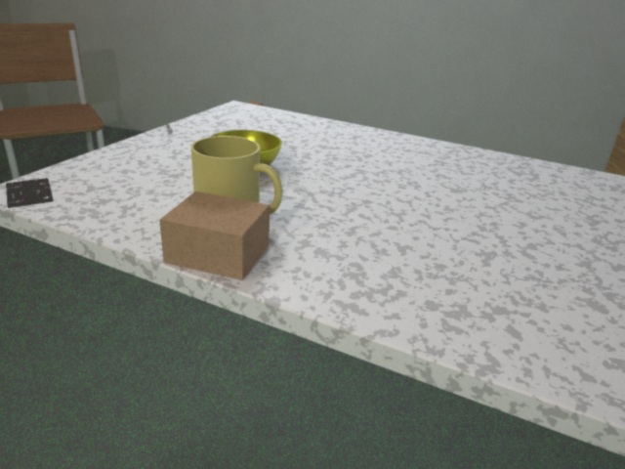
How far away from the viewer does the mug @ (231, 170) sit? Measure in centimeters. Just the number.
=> 58.4
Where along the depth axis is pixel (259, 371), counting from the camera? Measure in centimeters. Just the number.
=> 165.5
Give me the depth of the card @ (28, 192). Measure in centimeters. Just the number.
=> 68.7
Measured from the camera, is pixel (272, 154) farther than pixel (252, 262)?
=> Yes.
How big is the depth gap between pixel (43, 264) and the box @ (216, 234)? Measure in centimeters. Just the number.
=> 160.7
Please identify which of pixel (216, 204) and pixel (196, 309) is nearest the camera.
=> pixel (216, 204)
